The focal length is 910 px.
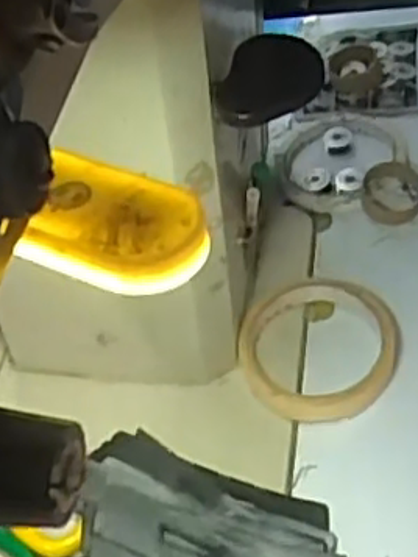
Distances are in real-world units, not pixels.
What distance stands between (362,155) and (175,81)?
287 mm

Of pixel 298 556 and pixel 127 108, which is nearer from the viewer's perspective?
pixel 127 108

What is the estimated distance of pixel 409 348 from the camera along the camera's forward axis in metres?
0.534

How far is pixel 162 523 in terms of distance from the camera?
47.4 centimetres

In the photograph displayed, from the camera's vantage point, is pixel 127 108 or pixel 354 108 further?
pixel 354 108

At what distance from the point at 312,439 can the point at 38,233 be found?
0.308m

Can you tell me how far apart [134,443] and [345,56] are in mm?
367

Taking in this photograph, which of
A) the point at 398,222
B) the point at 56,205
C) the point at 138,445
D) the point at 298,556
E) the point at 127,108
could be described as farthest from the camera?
the point at 398,222

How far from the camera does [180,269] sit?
232 mm

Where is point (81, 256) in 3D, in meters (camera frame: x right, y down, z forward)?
(-0.032, -0.006, 0.236)

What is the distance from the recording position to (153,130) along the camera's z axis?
0.400m

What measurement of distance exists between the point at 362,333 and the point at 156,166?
191 mm

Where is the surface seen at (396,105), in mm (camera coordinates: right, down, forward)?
(143, -131, 678)

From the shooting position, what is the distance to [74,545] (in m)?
0.480

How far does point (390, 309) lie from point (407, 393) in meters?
0.057

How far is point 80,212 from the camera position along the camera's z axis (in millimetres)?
244

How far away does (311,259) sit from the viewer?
614mm

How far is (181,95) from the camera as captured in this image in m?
0.389

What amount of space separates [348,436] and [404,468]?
35mm

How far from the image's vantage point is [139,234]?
235mm

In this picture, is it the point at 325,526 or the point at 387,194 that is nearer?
the point at 325,526

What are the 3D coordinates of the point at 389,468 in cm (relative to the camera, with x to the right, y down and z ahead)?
(9.5, 9.9, 49.3)

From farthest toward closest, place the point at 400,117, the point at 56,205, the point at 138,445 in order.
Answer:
the point at 400,117 > the point at 138,445 > the point at 56,205
